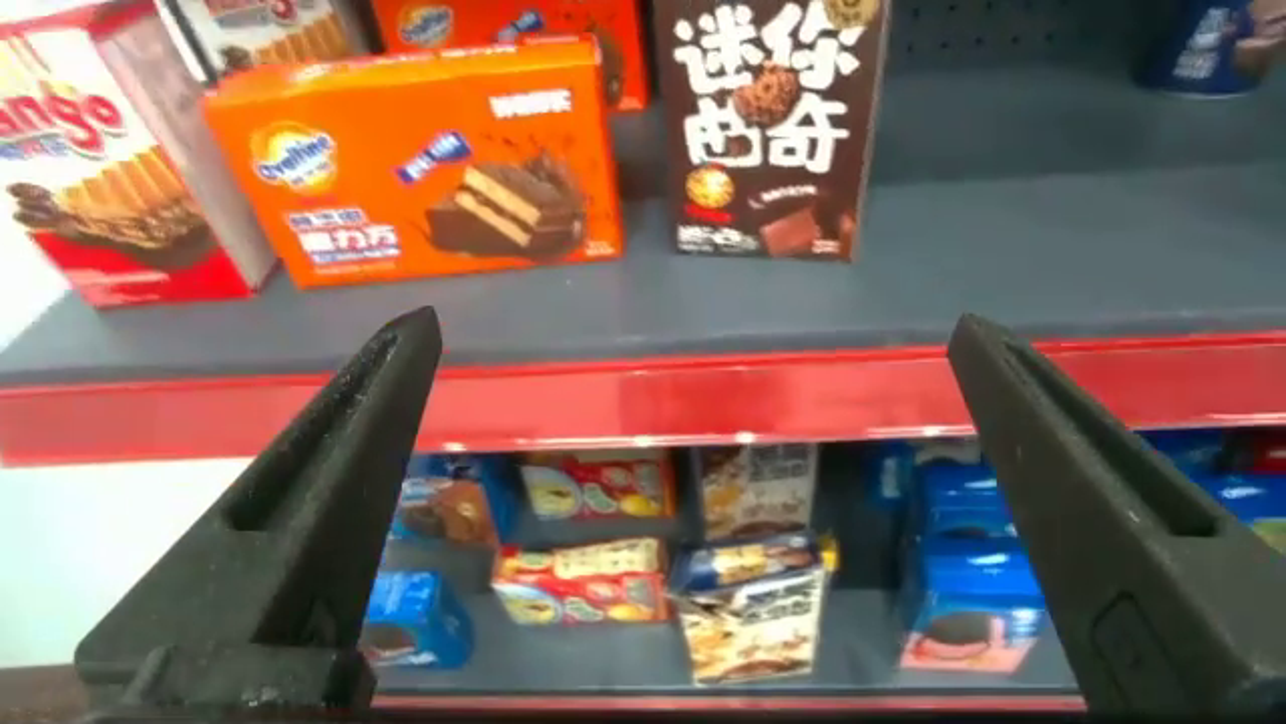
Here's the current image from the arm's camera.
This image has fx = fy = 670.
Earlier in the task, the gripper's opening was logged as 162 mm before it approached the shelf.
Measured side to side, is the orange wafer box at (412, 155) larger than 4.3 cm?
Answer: Yes.
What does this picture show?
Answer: A two-jawed gripper is held in front of store-style shelves stocked with boxed snacks.
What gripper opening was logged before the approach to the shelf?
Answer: 162 mm
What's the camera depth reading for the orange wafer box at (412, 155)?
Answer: About 30.1 cm.
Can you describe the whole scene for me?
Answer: Two dark gripper jaws reach in from the bottom of the view towards grey shelves with a red front edge. The upper shelf holds snack boxes in orange, brown, and red and white, with part of a blue container at the far right. The lower shelf has smaller-looking packages in blue, red and cream, and they look a bit blurry.
